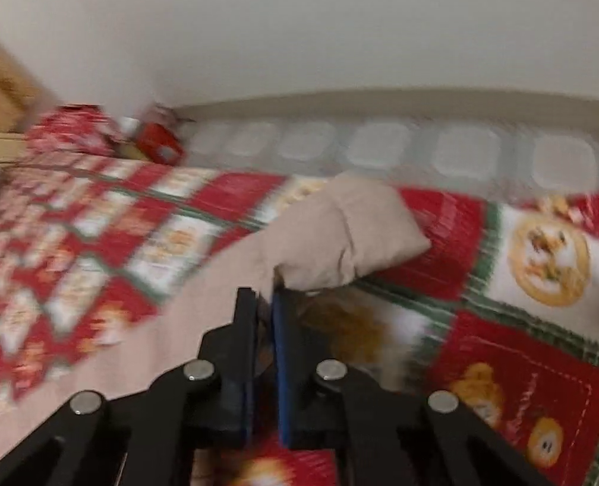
For this image, determine the depth of the spot at pixel x=261, y=86. (Unit: inches)

51.0 in.

How far into the scene is the spot at pixel x=202, y=10, counting from the camera, in inches?

40.4 in.

Please compare the spot at pixel x=222, y=153 and the spot at pixel x=91, y=313 and say which is nearer to the camera.

The spot at pixel x=91, y=313.

Tell me the distance from the camera to the spot at pixel x=223, y=64. (Unit: inches)

49.3 in.

